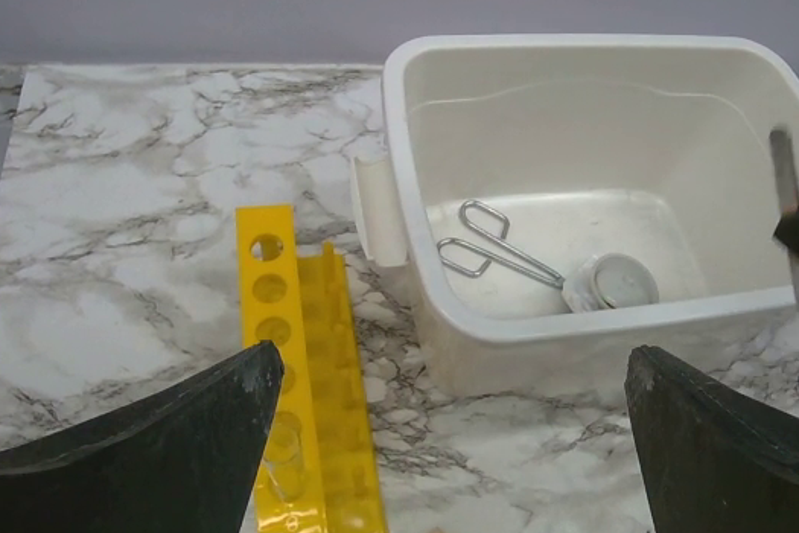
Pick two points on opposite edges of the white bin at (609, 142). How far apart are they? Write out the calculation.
Actual span ≈ 28.2 cm
Edge pixels: (603, 35), (609, 385)
Apparent span = √((609 − 603)² + (385 − 35)²) = 350 px
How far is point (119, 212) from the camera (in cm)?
49.8
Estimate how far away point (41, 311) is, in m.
0.449
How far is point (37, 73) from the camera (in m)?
0.548
